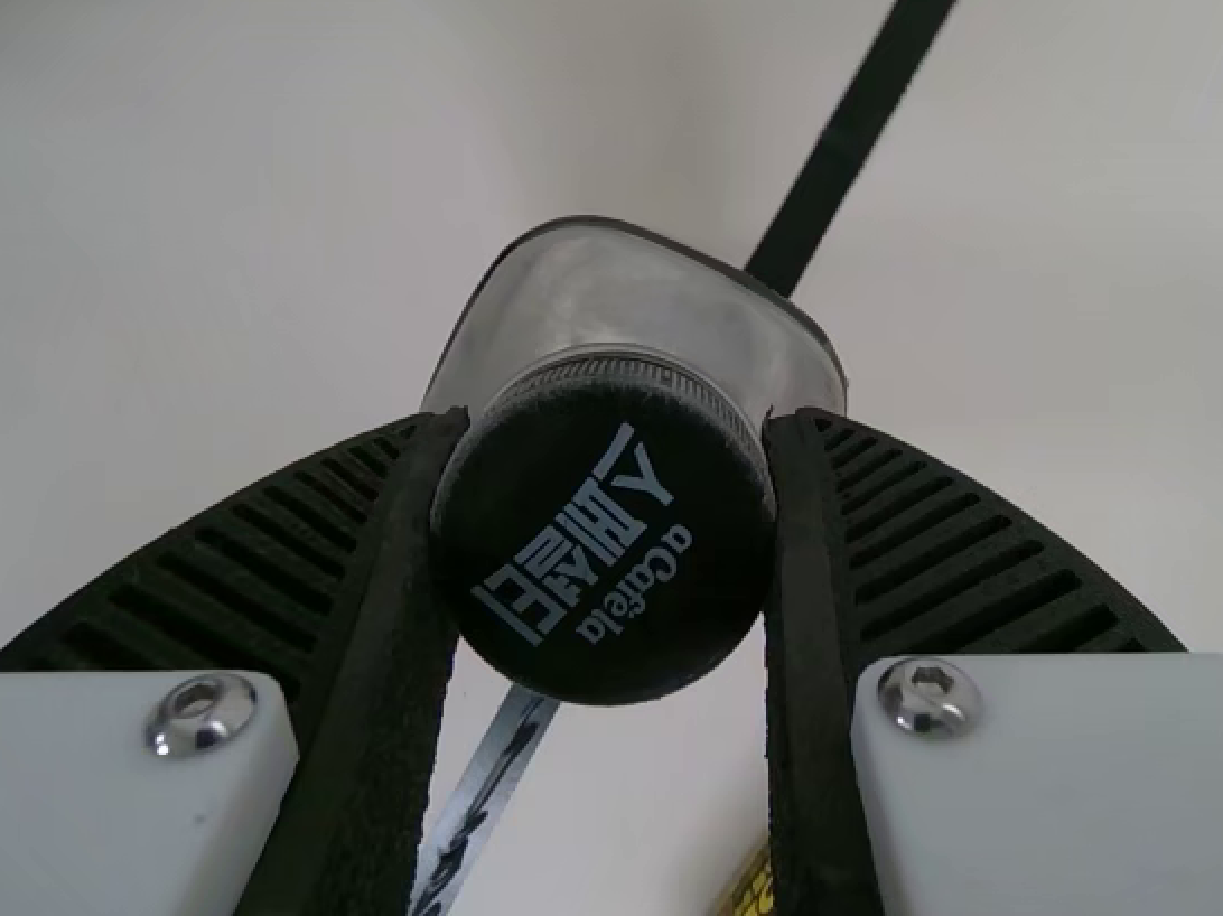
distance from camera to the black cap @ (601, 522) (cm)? 9.6 centimeters
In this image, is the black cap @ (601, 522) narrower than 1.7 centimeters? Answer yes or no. No
